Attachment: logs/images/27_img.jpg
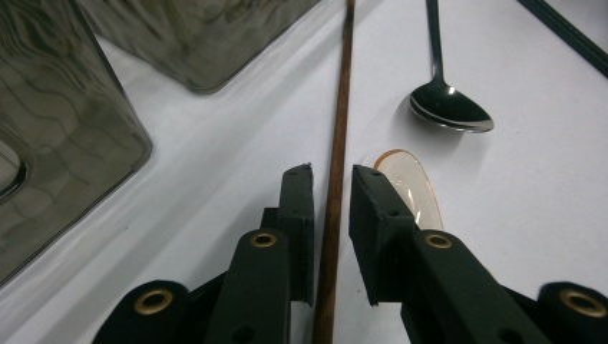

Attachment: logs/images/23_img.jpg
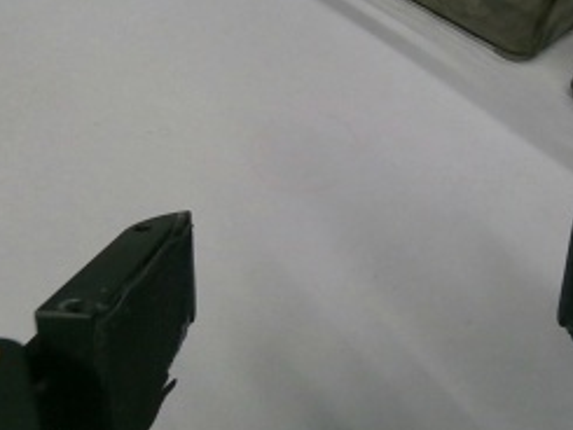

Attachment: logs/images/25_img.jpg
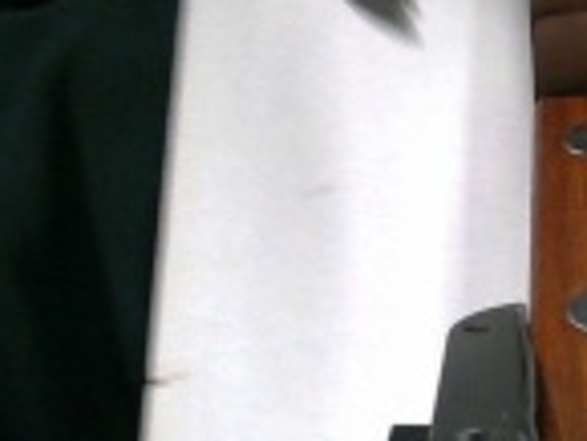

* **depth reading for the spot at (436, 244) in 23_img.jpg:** 15.5 cm
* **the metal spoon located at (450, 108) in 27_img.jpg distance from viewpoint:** 14.1 cm
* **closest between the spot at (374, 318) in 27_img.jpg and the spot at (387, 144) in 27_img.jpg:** The spot at (374, 318) in 27_img.jpg
